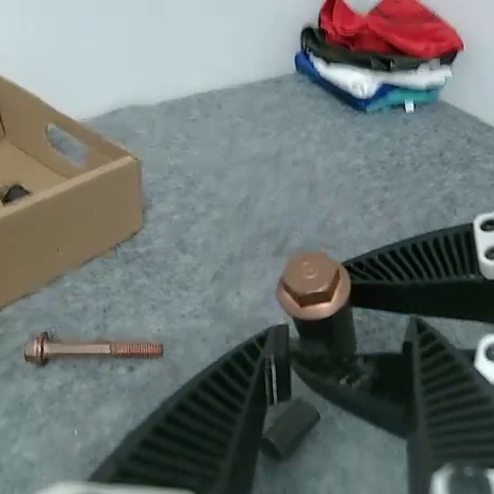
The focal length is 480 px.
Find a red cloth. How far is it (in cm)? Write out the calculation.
Location: (400, 26)
Edges: (319, 17), (456, 33)
Apparent span = sqrt((456 - 319)**2 + (33 - 17)**2) = 138 px
Actual span ~ 18.7 cm
Distance = focal length * actual span / apparent span = 480 * 18.7 / 138 = 65.0 cm
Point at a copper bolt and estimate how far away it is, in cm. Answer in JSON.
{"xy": [42, 349], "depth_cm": 28.3}
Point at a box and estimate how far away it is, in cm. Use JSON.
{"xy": [82, 206], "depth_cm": 32.4}
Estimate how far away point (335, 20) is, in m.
0.649
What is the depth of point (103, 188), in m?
0.332
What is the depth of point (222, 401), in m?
0.103
